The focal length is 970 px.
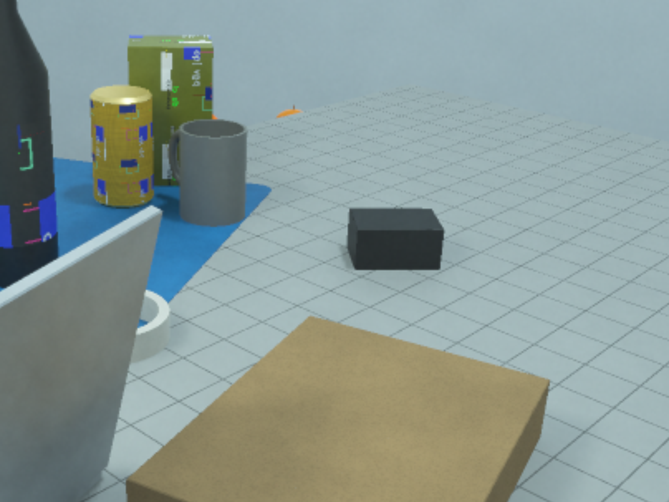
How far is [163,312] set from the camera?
775 millimetres

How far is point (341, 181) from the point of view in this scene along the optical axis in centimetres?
117.3

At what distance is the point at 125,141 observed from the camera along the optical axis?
1014 mm

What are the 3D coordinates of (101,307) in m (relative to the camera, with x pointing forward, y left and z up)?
(0.503, 0.122, -0.030)

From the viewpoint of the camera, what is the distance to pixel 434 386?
25.74 inches

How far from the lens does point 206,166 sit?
0.988 m

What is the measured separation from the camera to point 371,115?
1457 mm

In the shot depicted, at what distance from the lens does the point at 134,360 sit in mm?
745

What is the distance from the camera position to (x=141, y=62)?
1.059 meters

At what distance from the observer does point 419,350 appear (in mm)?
699
